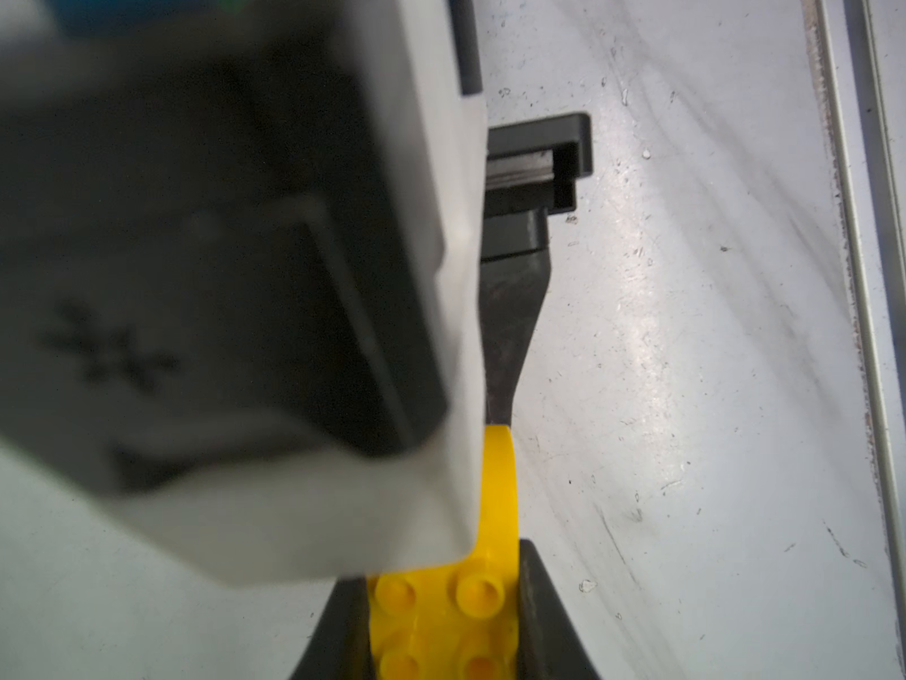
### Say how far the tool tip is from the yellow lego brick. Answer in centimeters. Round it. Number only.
2

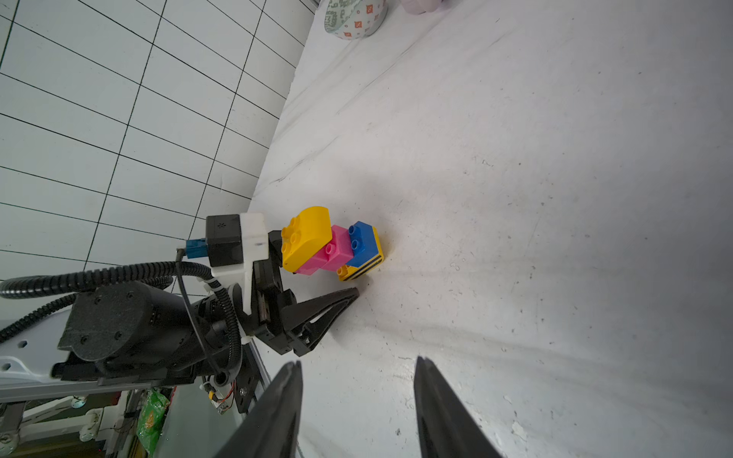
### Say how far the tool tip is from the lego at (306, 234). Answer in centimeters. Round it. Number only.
14

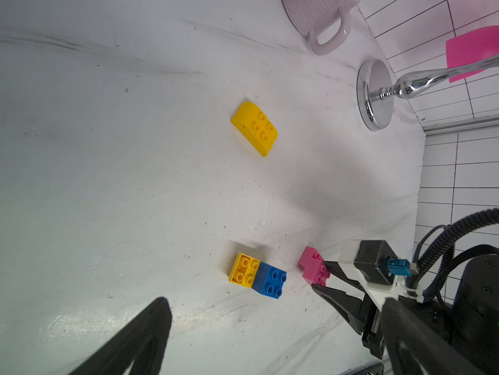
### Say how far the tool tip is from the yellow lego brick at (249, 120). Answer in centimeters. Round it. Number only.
21

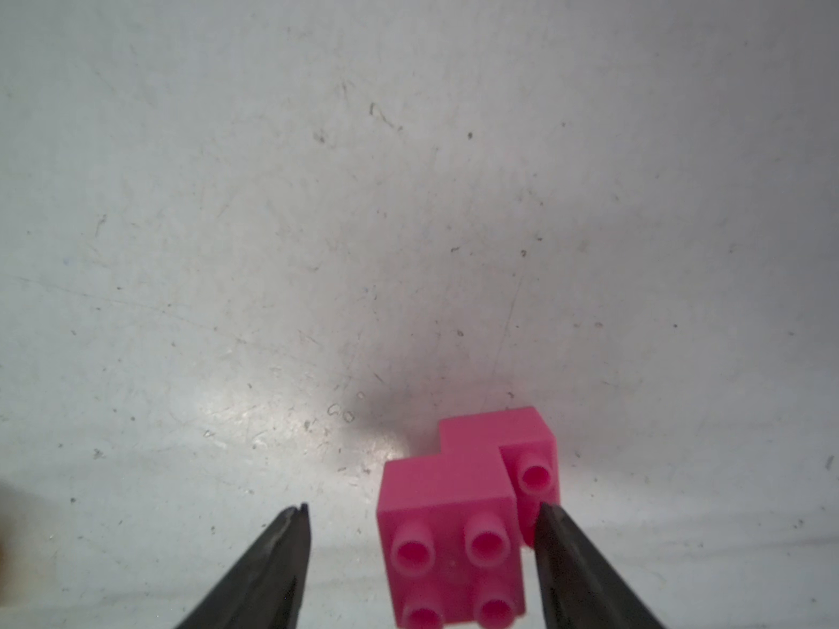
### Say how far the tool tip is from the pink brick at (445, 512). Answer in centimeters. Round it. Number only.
2

